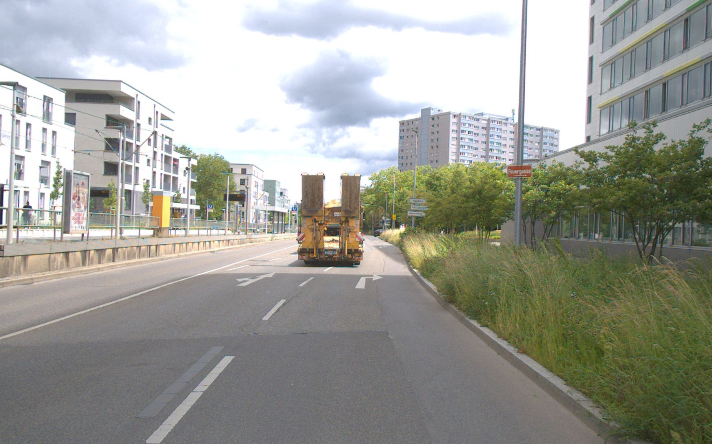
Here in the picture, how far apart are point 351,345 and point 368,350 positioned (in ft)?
1.24

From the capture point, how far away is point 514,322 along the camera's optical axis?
8373 mm

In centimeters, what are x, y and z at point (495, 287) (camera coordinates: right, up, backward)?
(219, -99, -997)

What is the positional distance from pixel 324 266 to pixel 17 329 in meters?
16.6

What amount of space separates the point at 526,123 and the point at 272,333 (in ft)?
22.3

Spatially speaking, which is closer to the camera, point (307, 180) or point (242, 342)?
point (242, 342)

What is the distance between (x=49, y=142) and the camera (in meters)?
62.6

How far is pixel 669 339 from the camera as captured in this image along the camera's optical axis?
5.40 meters

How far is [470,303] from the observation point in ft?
34.8

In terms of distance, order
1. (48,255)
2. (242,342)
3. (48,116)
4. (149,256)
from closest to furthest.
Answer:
(242,342) → (48,255) → (149,256) → (48,116)

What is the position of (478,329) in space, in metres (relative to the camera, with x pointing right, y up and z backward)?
(1.84, -1.54, -9.53)

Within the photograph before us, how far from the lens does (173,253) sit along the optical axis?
98.4 feet

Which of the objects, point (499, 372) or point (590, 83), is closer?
point (499, 372)

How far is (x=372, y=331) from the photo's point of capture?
9692 millimetres

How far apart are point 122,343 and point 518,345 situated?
5064 millimetres

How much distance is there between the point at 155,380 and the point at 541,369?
389 centimetres

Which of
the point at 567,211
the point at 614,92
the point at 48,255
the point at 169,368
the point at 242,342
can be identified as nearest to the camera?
the point at 169,368

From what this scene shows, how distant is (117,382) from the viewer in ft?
20.4

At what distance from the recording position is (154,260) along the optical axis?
2574cm

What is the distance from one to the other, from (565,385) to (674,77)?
1602 inches

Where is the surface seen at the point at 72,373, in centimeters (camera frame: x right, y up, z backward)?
(-294, -149, -660)

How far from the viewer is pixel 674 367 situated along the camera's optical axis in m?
4.37

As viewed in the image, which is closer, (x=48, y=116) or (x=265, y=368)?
(x=265, y=368)
